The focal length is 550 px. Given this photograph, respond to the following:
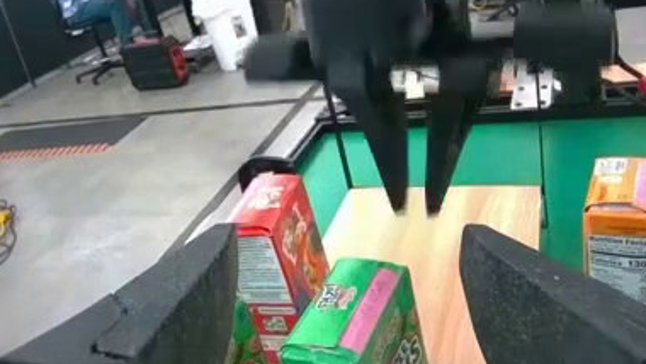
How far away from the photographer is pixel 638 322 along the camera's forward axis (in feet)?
0.227

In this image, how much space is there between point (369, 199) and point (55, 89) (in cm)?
548.0

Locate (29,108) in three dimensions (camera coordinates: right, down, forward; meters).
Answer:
(-2.714, -0.683, 4.933)

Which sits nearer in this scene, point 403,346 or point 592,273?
point 403,346

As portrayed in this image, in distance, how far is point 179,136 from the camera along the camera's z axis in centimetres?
345.6

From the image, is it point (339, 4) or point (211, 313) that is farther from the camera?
point (339, 4)

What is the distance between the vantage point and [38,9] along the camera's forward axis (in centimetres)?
533.8

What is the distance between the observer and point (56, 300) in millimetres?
2204

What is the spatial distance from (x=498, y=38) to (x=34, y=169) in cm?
386.5

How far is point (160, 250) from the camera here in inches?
92.36

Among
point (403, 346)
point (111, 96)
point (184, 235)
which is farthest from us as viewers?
point (111, 96)

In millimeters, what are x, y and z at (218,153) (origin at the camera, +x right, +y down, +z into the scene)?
(-592, -160, 3085)

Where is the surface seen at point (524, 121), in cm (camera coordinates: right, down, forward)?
(27.1, -8.2, 75.1)

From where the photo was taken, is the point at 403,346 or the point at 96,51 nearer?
the point at 403,346

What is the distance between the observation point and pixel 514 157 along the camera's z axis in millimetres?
681

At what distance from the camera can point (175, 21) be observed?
514.0cm

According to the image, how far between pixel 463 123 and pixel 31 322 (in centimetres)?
227.5

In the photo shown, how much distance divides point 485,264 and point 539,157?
616mm

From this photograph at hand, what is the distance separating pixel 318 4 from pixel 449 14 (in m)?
0.065

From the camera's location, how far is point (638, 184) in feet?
1.232

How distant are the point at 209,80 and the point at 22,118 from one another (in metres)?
1.807

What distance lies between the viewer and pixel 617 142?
2.144 feet

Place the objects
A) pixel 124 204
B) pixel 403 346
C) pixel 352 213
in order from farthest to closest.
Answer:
pixel 124 204 → pixel 352 213 → pixel 403 346
